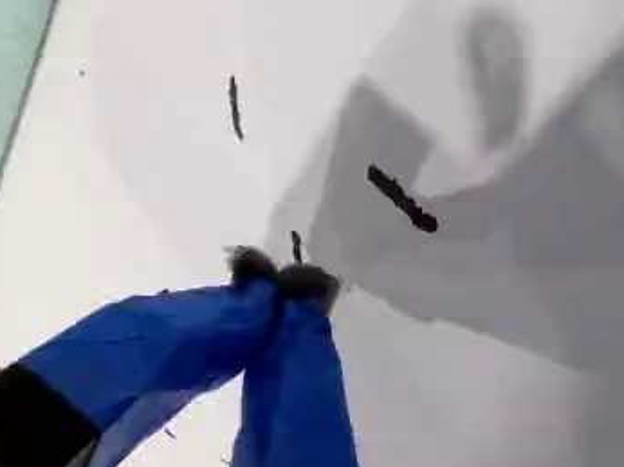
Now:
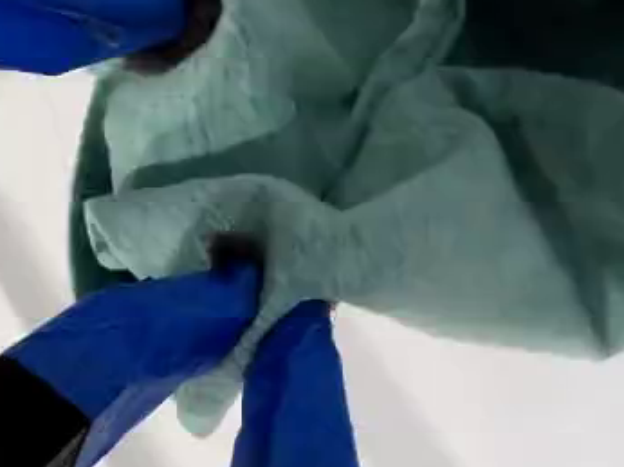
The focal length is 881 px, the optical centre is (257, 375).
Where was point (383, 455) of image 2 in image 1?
out of view
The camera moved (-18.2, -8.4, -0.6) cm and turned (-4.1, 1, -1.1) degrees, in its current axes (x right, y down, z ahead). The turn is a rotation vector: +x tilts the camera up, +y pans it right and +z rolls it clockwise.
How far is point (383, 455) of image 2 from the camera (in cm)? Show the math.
Match in image 1: out of view, so can't triangulate
Depth by eye ≈ 31.3 cm
